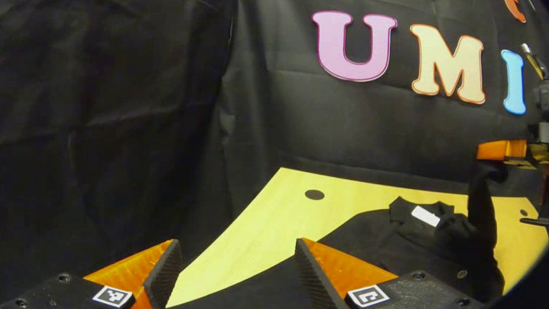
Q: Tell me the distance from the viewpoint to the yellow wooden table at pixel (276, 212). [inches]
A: 18.2 inches
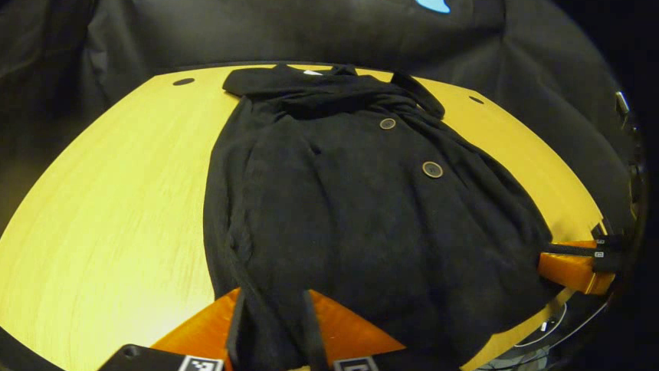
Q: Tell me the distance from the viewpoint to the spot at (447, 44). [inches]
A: 25.4 inches
